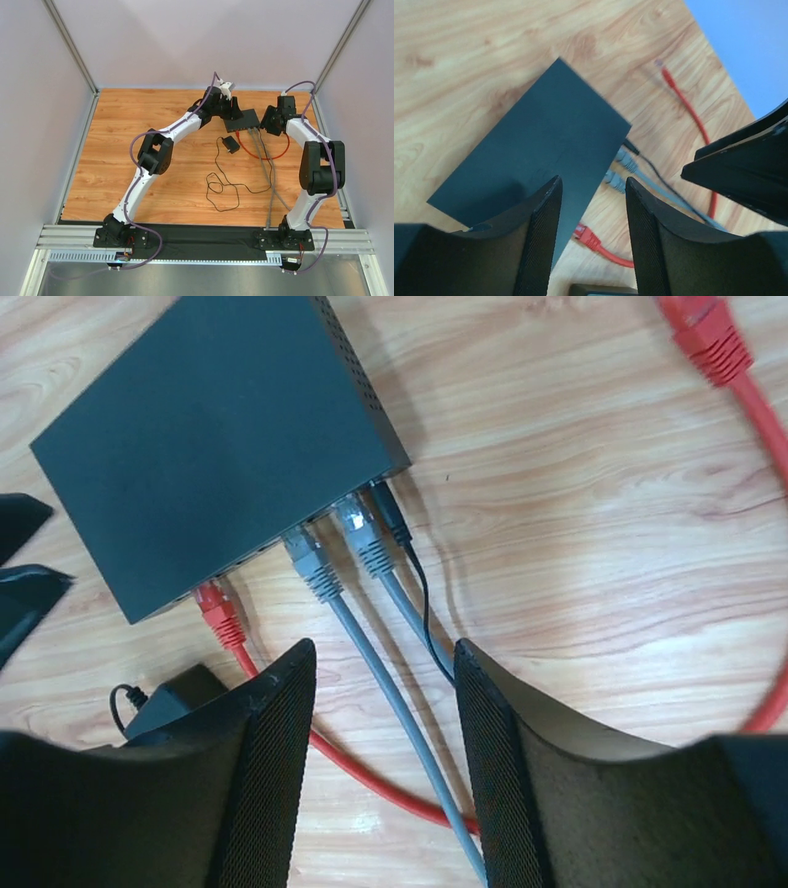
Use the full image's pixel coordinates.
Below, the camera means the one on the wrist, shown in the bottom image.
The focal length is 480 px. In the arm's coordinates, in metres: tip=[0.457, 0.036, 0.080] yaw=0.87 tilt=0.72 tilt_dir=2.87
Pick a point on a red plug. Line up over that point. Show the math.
Red plug: pixel (219, 610)
Going straight down, the gripper lands at: (436, 606)
Gap right in the picture ≈ -0.101 m
Gap up in the picture ≈ -0.007 m
Picture right, in the arm's axes = (cos(yaw), sin(yaw)) = (cos(0.87), sin(0.87)) = (0.645, 0.764)
Picture up, in the arm's axes = (-sin(yaw), cos(yaw)) = (-0.764, 0.645)
Move = gap right * picture right + gap up * picture up = -0.101 * (0.645, 0.764) + (-0.007) * (-0.764, 0.645) = (-0.060, -0.082) m
Goal = tip + move = (0.457, 0.036) + (-0.060, -0.082) = (0.397, -0.046) m
Length of the move = sqrt((-0.060)^2 + (-0.082)^2) = 0.102 m
Lined up already (within 0.02 m)? 0.102 >= 0.02, so no
